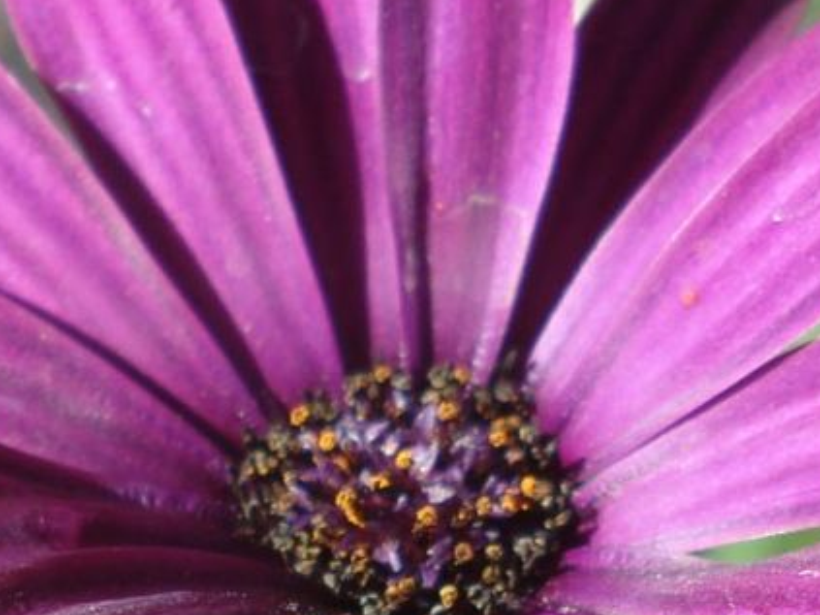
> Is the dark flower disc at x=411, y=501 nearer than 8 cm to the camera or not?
no
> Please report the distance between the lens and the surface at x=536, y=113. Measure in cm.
13.7
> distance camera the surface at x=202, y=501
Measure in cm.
14.3
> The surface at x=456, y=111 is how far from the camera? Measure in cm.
13.9
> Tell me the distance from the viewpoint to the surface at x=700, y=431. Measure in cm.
13.6
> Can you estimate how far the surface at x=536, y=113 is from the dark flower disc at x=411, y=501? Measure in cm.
1.8
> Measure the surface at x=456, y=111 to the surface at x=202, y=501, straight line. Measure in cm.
2.0
